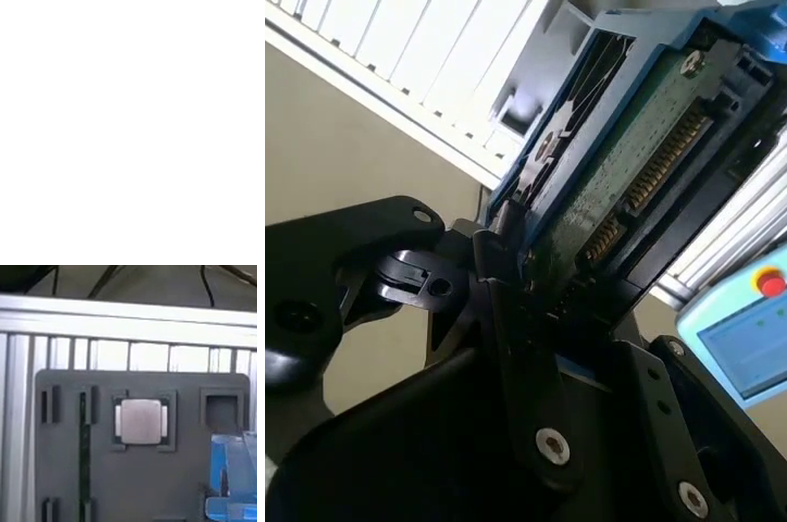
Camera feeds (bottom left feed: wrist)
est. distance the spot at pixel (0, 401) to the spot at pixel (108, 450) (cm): 11.6
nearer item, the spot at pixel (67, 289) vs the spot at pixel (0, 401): spot at pixel (0, 401)
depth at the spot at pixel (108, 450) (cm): 50.3
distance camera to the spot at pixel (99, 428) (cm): 50.2
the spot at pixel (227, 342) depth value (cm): 49.6
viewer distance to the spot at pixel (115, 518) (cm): 50.7
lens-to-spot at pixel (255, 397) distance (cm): 49.7
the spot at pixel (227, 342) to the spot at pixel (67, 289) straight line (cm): 89.5
